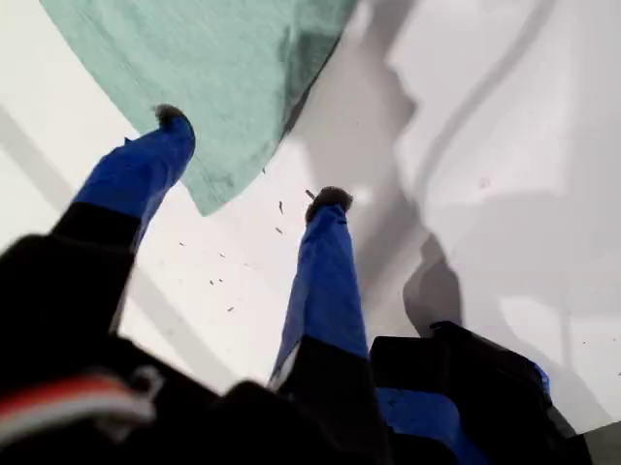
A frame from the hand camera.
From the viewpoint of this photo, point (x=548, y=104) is 23.6 centimetres away.
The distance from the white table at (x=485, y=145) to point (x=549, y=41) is 5.5 centimetres.
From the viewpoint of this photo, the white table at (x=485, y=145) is 25.1 centimetres away.
